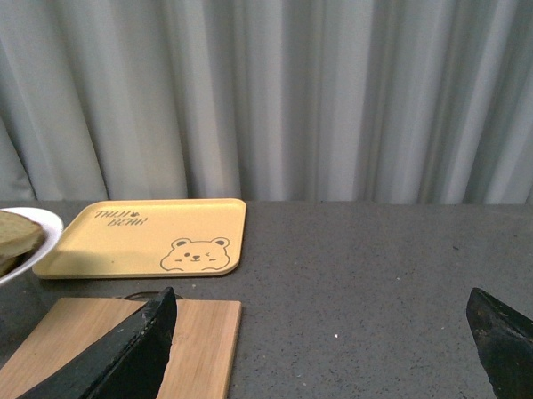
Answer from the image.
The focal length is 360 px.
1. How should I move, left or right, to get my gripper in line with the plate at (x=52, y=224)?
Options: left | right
left
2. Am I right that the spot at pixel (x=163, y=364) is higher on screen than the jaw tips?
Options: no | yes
no
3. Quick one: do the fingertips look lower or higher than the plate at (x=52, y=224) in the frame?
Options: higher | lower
lower
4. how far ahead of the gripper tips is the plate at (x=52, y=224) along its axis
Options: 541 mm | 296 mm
296 mm
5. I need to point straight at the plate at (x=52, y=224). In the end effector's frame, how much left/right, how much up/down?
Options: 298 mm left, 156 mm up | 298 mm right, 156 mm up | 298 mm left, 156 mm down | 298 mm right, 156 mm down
298 mm left, 156 mm down
